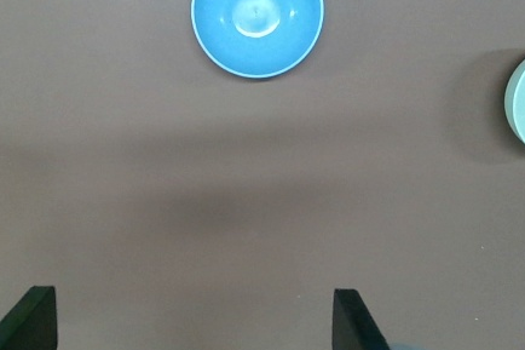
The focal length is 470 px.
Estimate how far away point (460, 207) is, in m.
0.56
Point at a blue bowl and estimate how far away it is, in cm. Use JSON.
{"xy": [255, 6], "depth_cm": 50.7}
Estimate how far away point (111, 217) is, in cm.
56.9
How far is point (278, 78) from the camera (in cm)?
53.4
